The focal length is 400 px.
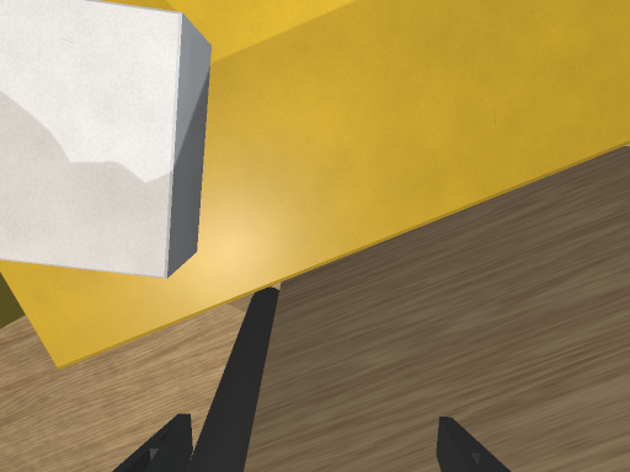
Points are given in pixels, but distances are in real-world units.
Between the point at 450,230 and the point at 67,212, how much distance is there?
2.340 feet

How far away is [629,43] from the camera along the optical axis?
0.539 feet

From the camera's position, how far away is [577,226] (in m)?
0.56

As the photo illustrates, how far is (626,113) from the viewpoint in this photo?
170 millimetres

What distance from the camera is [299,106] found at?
0.17 metres

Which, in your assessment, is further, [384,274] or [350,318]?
[384,274]

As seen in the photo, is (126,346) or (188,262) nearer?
(188,262)

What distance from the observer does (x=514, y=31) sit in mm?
162

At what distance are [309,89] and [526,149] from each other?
95 millimetres

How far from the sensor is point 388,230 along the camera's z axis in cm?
17.8

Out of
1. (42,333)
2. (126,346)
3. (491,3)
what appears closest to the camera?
(491,3)

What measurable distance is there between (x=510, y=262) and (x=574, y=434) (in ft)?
0.99

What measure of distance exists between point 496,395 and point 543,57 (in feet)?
0.86

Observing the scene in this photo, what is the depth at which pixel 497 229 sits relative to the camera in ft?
2.21

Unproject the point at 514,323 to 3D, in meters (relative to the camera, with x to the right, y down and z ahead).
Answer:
(0.201, 0.088, 0.406)

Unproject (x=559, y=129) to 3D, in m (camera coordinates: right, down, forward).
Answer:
(0.103, -0.045, 0.170)

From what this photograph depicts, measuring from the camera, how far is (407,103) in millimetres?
167
